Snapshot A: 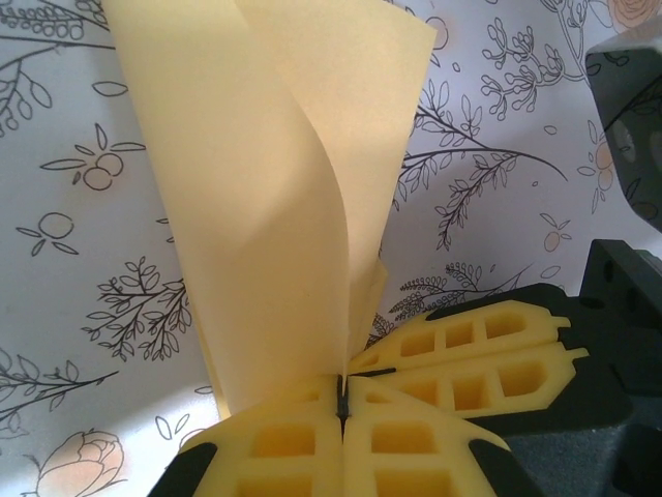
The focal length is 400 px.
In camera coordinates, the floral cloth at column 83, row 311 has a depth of 8.9 centimetres.
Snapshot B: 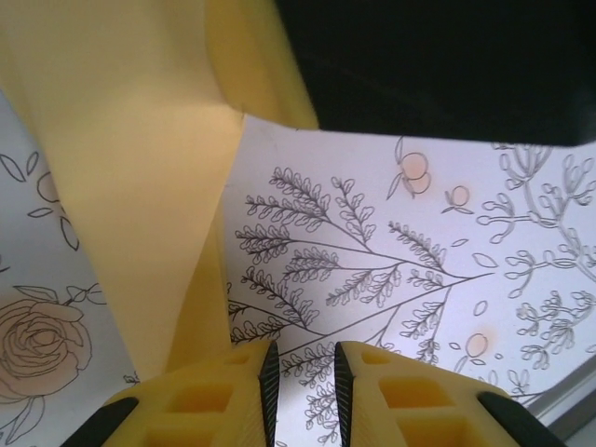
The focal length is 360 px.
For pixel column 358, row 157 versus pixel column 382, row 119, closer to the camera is pixel column 382, row 119.
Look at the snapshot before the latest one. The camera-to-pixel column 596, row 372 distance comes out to 8.1 centimetres.
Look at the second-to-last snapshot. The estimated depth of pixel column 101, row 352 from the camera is 9.2 centimetres.
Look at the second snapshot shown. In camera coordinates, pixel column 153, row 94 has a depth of 9.0 centimetres.
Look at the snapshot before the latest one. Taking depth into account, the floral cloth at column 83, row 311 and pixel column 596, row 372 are 11.0 centimetres apart.
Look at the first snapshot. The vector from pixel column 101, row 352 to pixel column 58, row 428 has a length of 1.9 centimetres.
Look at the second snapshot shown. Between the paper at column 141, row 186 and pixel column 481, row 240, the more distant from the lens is pixel column 481, row 240.
